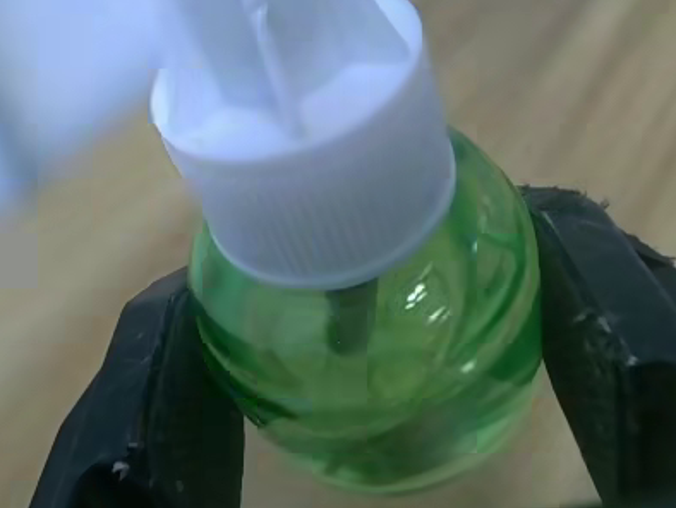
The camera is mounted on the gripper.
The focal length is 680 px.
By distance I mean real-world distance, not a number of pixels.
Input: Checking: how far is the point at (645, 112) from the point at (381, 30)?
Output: 20.2cm.
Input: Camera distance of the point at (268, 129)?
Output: 6.0cm.
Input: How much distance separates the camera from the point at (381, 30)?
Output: 6.1cm.
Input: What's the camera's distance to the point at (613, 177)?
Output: 20.9cm.
